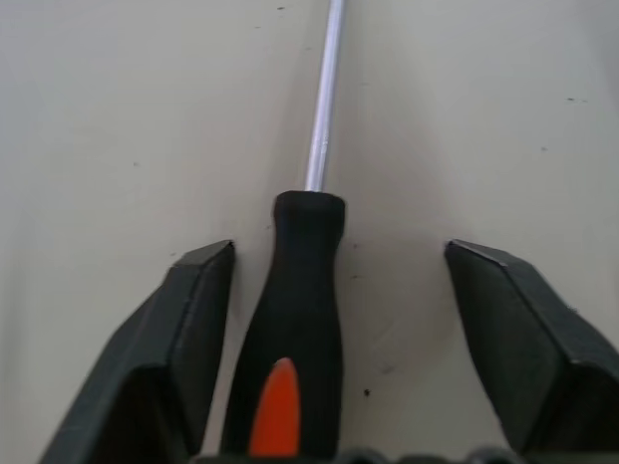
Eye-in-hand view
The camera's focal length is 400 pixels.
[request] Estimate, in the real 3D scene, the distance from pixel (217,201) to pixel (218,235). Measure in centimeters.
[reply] roughly 0.9 cm
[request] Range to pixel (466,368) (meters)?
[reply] roughly 0.089 m
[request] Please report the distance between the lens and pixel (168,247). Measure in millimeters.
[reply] roughly 104 mm
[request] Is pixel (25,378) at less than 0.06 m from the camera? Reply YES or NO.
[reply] NO
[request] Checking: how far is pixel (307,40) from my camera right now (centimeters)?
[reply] roughly 12.6 cm
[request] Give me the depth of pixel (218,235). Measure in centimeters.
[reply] roughly 10.5 cm
